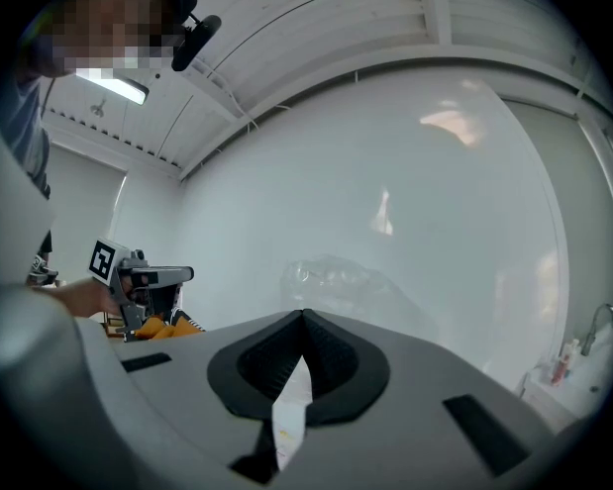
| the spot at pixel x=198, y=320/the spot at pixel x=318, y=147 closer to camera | spot at pixel x=318, y=147 |
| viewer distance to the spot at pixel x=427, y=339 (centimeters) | 41.7 |
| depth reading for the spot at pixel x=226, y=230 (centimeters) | 111.8 |
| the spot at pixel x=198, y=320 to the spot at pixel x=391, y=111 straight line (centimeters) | 221.2 |
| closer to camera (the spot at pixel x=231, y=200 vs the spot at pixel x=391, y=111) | spot at pixel x=391, y=111 |
